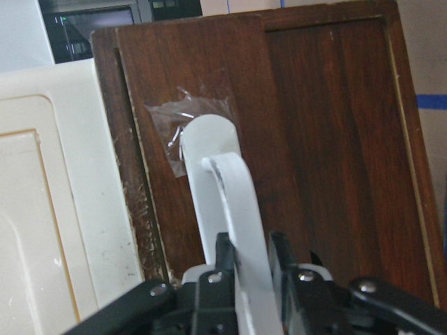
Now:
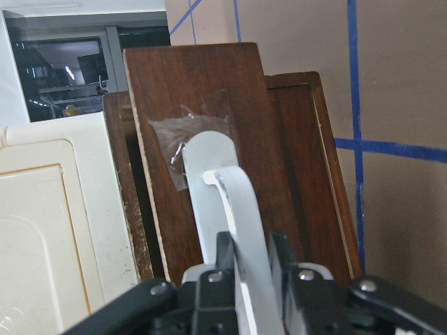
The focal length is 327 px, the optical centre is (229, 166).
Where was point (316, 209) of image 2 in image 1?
[388, 194]
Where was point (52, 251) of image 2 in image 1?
[29, 248]
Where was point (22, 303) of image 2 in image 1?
out of view
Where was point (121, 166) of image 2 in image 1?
[118, 132]
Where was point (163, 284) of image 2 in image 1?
on the gripper
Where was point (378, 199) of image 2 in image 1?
out of view
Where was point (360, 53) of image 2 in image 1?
out of view
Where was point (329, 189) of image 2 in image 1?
[407, 166]
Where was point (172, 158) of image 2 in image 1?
moved
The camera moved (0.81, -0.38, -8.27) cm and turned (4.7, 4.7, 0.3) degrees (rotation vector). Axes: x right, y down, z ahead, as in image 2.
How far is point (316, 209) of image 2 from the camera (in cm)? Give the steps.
Match in image 1: (388, 194)
Lens distortion: small
With the camera's turn undone = (388, 194) rotated by (-4.7, -4.7, -0.3) degrees = (358, 219)
Disparity in x = 358 - 316 = 42 px
Pixels from centre = 358 - 229 = 129 px
Depth = (focal length * move right - pixels from centre * move ahead) / disparity = (327 * 0.81 - 129 * (-8.27)) / 42 = (264.87 - (-1066.83)) / 42 = 1331.7 / 42 = 31.7 cm
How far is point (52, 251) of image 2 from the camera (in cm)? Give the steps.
Match in image 1: (29, 248)
Lens distortion: small
With the camera's turn undone = (29, 248) rotated by (-4.7, -4.7, -0.3) degrees = (-15, 284)
Disparity in x = -15 - 52 = -67 px
Pixels from centre = -15 - 229 = -244 px
Depth = (focal length * move right - pixels from centre * move ahead) / disparity = (327 * 0.81 - (-244) * (-8.27)) / (-67) = (264.87 - 2017.88) / (-67) = -1753.01 / (-67) = 26.2 cm
